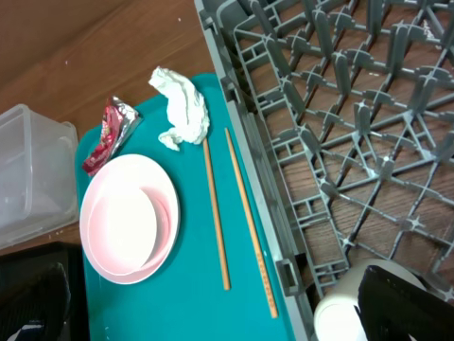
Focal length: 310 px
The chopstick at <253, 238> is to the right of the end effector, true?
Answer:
Yep.
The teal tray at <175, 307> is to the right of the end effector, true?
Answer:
Nope.
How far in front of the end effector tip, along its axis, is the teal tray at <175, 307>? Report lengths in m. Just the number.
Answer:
0.223
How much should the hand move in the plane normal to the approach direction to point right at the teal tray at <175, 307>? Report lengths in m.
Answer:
left by 0.050, then down by 0.265
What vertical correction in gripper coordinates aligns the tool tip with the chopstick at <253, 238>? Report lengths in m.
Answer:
down by 0.158
